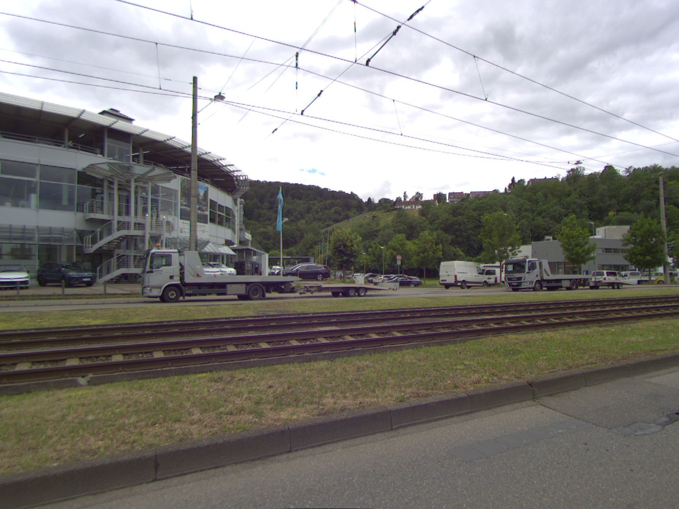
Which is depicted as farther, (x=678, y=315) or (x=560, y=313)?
(x=560, y=313)

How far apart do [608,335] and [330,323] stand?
19.0 feet

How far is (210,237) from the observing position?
145 ft

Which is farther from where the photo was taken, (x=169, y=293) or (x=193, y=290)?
(x=193, y=290)

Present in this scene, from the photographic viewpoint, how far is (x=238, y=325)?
32.3 feet

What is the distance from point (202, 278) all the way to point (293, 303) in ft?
27.4

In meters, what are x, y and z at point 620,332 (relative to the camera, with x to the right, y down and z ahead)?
(5.74, 1.54, 8.69)

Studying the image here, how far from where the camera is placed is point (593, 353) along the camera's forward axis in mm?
6248

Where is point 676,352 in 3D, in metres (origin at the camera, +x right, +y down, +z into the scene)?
(5.28, 1.48, 6.69)

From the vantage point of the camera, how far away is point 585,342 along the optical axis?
23.6 ft

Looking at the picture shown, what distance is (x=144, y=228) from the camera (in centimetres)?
3036

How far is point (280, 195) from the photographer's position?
29.4 metres

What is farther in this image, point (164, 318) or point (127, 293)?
point (127, 293)

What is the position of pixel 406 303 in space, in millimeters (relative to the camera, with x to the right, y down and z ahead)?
(2473, 1734, 15523)

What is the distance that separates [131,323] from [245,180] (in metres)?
47.3

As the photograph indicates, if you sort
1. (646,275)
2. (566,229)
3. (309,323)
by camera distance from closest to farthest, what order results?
(309,323)
(566,229)
(646,275)

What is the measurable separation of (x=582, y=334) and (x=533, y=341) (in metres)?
1.52

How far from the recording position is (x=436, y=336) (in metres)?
8.00

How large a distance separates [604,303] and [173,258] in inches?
754

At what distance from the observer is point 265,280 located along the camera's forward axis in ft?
75.7

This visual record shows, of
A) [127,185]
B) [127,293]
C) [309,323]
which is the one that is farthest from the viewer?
[127,185]

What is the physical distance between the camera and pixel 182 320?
10632mm

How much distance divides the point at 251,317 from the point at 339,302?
4268mm
